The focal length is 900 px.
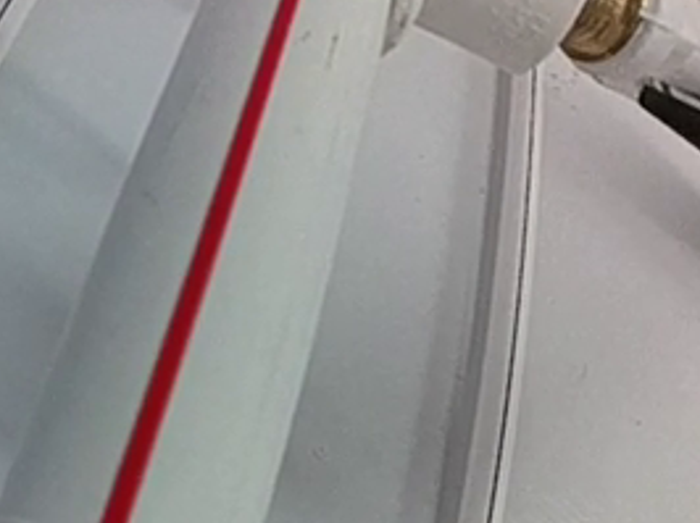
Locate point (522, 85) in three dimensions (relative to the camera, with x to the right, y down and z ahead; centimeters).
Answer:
(13.9, -13.8, 69.7)

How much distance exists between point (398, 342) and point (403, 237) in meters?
0.079

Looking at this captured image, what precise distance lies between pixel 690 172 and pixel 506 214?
0.221 meters

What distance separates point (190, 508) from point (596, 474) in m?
0.527

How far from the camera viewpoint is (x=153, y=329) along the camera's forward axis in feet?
0.260

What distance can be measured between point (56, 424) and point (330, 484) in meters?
0.434

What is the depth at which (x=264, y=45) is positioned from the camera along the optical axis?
0.103 m

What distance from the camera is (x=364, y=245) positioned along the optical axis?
584 mm

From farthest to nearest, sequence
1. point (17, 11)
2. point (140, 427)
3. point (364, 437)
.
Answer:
point (17, 11) → point (364, 437) → point (140, 427)

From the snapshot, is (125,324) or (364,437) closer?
(125,324)

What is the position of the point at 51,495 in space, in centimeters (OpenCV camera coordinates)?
(-2.4, 1.9, 6.9)

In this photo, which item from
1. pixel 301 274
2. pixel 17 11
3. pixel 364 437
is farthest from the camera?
pixel 17 11

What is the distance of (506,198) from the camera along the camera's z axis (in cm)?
63.3

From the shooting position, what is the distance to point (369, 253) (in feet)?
1.913

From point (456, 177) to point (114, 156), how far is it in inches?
9.50

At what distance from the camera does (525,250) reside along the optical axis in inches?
24.21

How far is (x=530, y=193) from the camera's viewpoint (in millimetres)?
644

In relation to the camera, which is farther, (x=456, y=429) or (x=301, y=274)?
(x=456, y=429)

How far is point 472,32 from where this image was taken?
148 mm

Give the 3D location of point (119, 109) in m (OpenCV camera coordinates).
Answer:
(-0.150, -0.103, 0.579)

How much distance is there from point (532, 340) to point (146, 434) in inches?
21.18

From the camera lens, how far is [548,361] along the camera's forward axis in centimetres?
58.7
